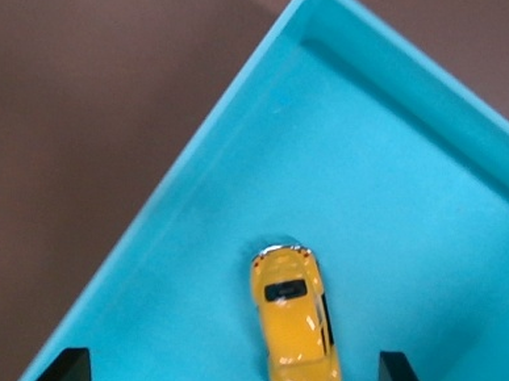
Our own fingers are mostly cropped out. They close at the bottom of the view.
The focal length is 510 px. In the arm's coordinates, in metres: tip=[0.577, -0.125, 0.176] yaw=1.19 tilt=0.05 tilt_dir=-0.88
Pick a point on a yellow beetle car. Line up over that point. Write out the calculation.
Yellow beetle car: at (288, 294)
Spot straight below the gripper: (260, 227)
Gap right in the picture ≈ 0.018 m
Gap up in the picture ≈ -0.032 m
Picture right, in the arm's axes = (cos(yaw), sin(yaw)) = (cos(1.19), sin(1.19)) = (0.372, 0.928)
Picture up, in the arm's axes = (-sin(yaw), cos(yaw)) = (-0.928, 0.372)
Move = gap right × picture right + gap up × picture up = 0.018 × (0.372, 0.928) + (-0.032) × (-0.928, 0.372) = (0.036, 0.005) m
Goal = tip + move = (0.577, -0.125) + (0.036, 0.005) = (0.613, -0.120) m
Length of the move = √(0.036² + 0.005²) = 0.036 m
Lined up before the move (within 0.02 m)? 0.036 ≥ 0.02, so no
